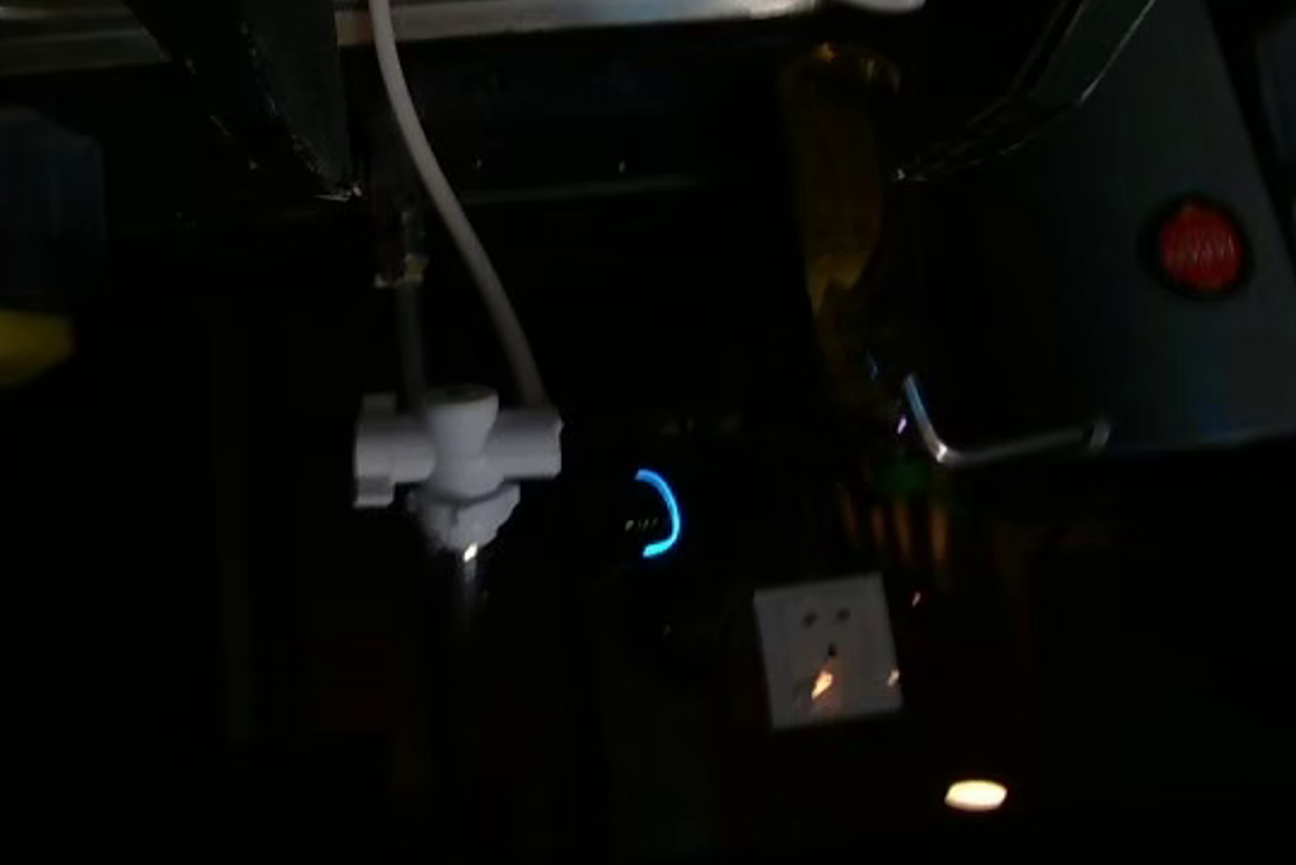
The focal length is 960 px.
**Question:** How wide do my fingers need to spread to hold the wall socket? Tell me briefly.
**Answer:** I'd say 8.0 centimetres.

